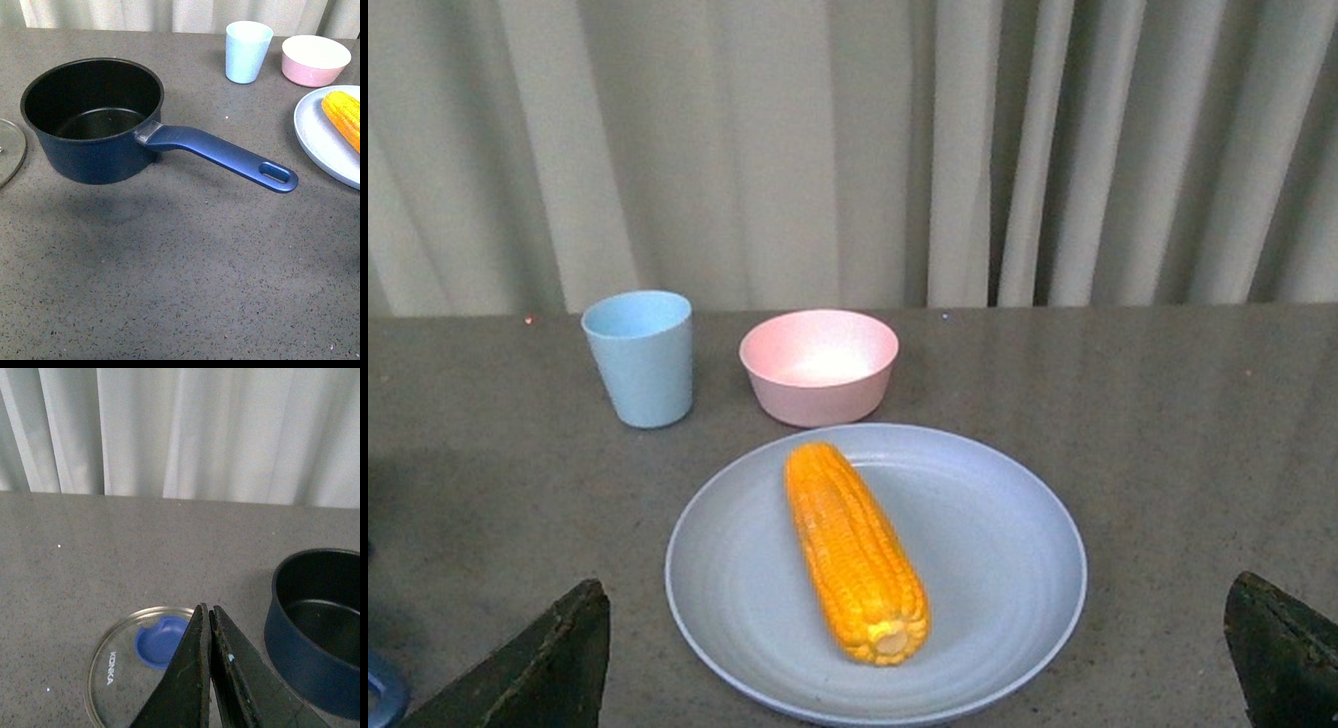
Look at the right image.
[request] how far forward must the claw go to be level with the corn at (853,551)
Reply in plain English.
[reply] The along-axis distance from the fingertips to the corn at (853,551) works out to 21.5 centimetres.
